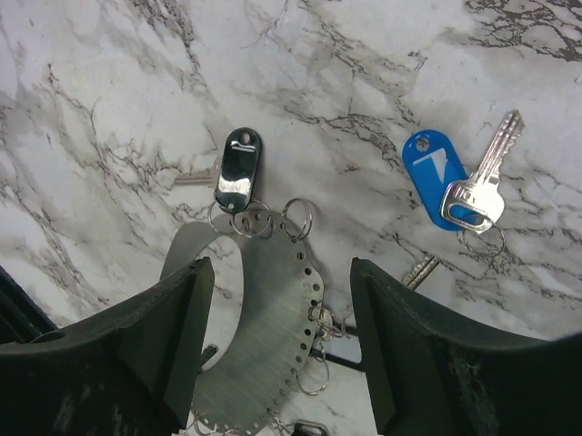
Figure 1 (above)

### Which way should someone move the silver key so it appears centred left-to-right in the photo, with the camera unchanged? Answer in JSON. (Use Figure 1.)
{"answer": "left"}

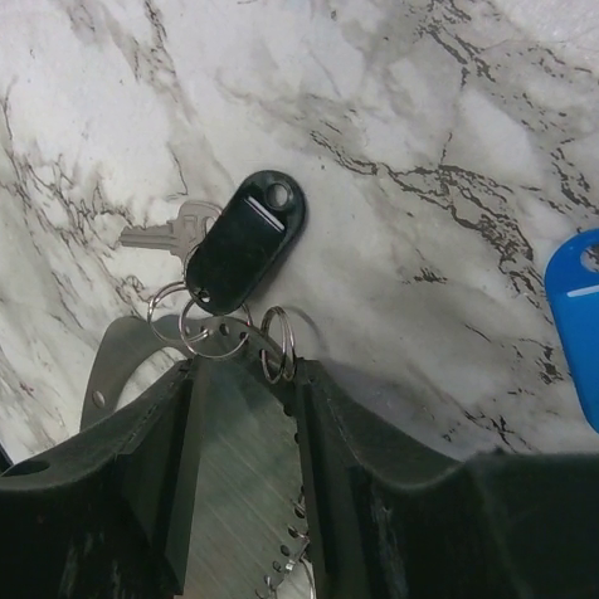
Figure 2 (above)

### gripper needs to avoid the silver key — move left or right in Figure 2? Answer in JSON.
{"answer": "right"}

